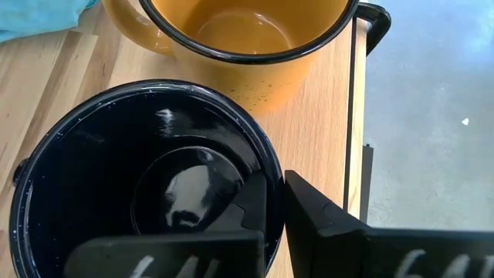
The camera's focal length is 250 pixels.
Between the amber mug @ 242,43 and the handle @ 371,11, which sits farther from the robot's fingertips?

the handle

Would a straight-line move of 60 centimetres from the gripper's fingertips be enough to reach the soft blue cloth @ 29,16? Yes or no?

yes

